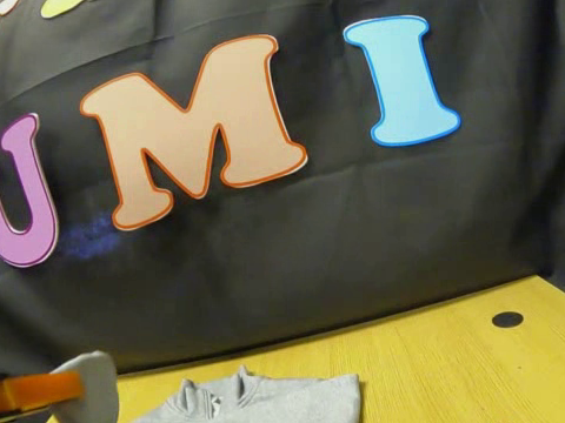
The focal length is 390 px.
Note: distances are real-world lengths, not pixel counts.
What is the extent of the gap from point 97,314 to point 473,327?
29.41 inches

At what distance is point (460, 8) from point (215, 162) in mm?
632

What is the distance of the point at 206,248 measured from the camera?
2.312 ft

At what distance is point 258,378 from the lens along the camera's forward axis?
537 mm

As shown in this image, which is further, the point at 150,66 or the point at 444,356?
the point at 150,66

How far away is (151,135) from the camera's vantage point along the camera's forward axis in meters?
0.681

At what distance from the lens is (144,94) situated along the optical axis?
26.61 inches

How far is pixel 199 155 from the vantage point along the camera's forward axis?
2.251 feet

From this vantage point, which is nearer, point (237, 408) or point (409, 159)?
point (237, 408)

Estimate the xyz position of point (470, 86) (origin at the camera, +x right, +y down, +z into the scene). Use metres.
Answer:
(0.348, -0.304, 0.660)

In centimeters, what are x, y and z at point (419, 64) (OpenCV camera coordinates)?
(24.1, -34.4, 66.7)

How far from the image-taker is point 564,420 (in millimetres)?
260

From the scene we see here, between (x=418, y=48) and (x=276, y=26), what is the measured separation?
284 mm

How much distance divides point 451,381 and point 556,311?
0.247 meters

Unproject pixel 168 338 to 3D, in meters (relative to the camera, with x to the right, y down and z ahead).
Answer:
(-0.253, 0.282, 0.733)

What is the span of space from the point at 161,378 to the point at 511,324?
69.0 centimetres

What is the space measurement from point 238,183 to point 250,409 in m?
0.428

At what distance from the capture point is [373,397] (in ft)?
1.430

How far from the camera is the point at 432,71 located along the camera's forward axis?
666mm

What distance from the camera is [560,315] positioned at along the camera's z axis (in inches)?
18.21

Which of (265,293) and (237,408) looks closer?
(237,408)
